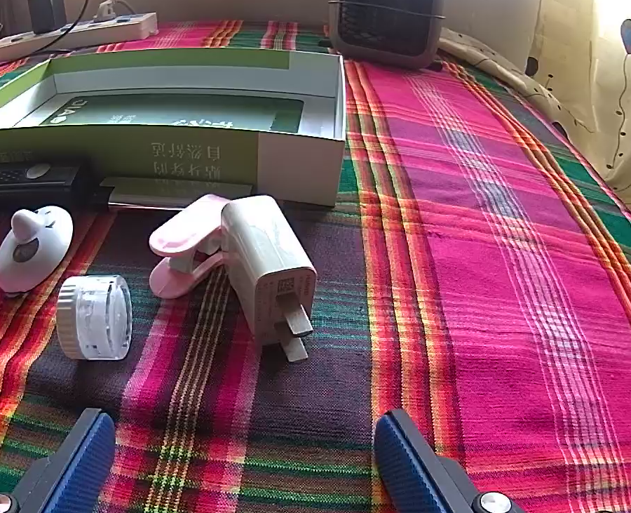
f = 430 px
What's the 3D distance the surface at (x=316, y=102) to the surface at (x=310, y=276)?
0.214 metres.
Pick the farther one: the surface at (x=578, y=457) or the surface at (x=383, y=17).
The surface at (x=383, y=17).
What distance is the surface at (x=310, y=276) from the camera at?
0.127 metres.
